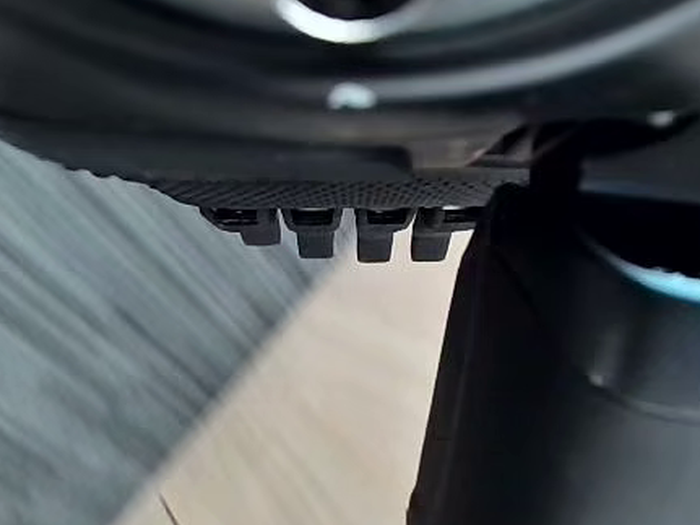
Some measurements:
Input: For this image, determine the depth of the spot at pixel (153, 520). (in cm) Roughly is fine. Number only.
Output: 61
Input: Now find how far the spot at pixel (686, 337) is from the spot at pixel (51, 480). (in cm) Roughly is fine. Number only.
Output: 79
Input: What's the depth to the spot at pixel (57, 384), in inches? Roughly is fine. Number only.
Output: 25
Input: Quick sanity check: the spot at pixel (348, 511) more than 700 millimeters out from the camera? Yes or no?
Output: No.
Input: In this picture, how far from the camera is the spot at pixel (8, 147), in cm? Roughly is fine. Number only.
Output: 56
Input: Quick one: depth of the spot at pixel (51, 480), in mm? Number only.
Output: 648
